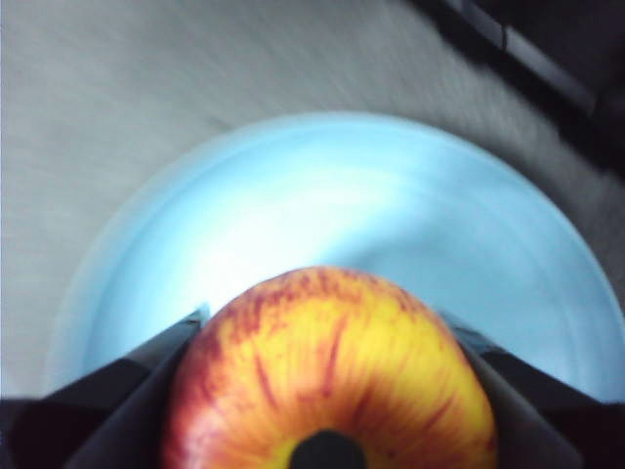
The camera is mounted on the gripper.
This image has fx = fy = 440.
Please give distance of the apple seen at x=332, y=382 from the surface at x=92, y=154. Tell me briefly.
Around 6.9 in, point to point.
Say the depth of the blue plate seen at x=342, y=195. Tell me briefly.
Roughly 7.1 in.
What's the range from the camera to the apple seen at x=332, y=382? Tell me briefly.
Close to 2.9 in.
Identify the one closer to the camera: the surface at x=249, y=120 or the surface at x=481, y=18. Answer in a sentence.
The closer one is the surface at x=481, y=18.
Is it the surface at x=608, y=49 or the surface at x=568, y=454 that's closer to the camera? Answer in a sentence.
It's the surface at x=568, y=454.
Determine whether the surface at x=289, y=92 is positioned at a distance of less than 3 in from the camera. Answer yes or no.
No.
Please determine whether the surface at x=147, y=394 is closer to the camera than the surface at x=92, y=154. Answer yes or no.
Yes.
